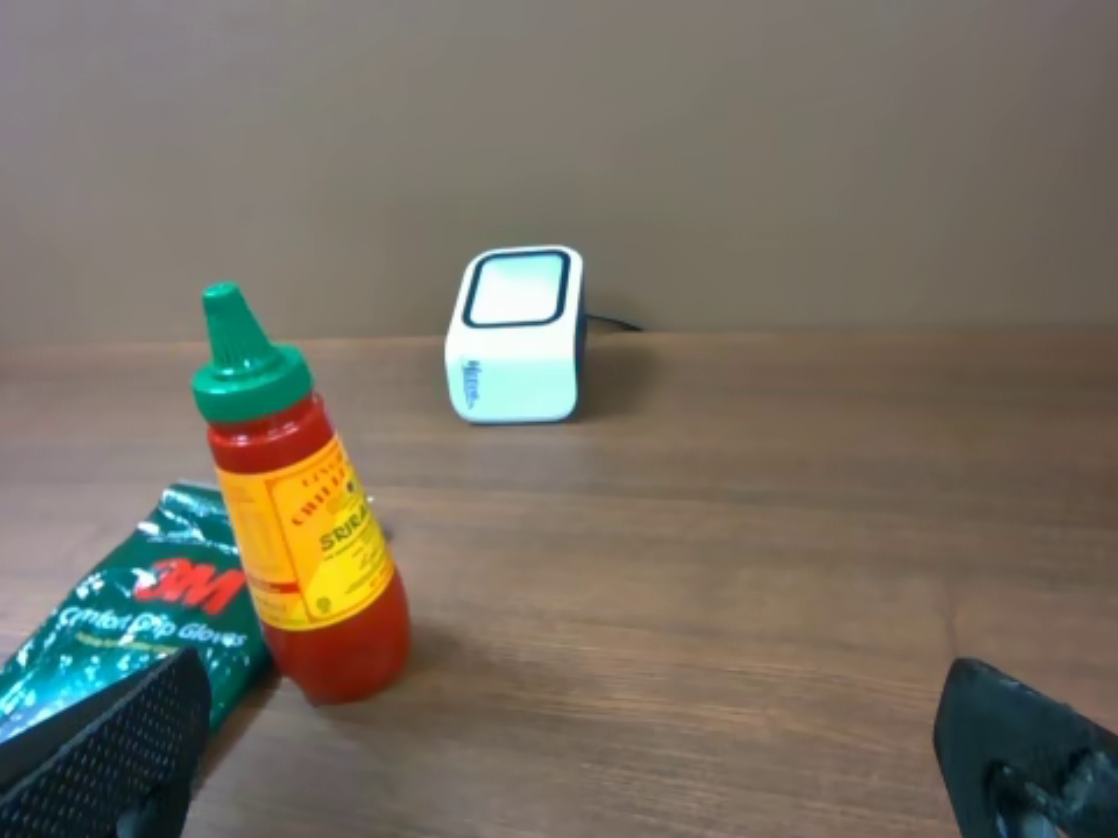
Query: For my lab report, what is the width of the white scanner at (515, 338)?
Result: 94 mm
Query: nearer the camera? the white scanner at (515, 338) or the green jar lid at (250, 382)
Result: the green jar lid
